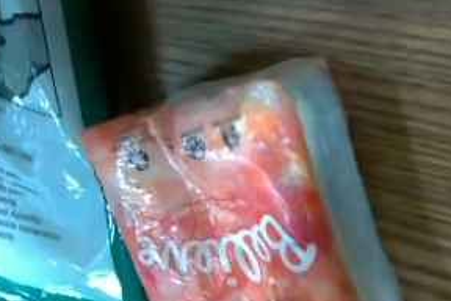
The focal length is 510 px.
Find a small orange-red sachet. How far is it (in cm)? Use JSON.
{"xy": [238, 254], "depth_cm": 10.0}
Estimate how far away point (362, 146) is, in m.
0.111
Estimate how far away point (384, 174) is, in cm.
11.1
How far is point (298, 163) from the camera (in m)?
0.088
